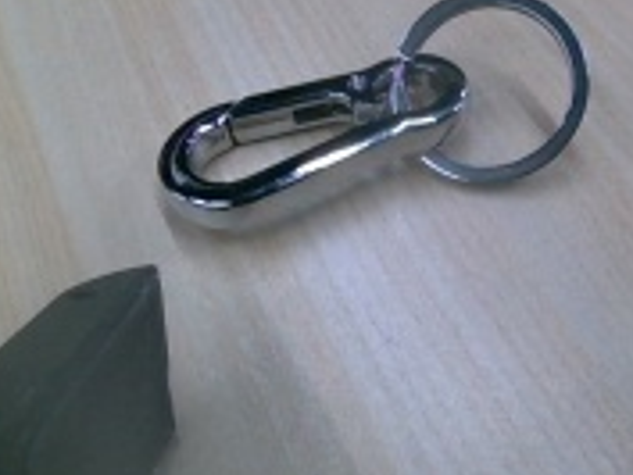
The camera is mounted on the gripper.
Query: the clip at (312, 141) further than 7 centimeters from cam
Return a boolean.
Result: true
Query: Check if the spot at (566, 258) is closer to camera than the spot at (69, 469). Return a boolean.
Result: false
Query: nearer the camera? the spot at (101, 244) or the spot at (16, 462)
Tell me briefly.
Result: The closer one is the spot at (16, 462).
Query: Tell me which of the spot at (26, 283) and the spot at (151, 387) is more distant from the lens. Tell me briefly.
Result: I'd go with the spot at (26, 283).
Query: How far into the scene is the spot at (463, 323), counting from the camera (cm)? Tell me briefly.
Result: The spot at (463, 323) sits about 10.8 centimeters away.
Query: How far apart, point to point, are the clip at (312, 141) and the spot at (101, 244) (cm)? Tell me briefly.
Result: Around 3.6 centimeters.
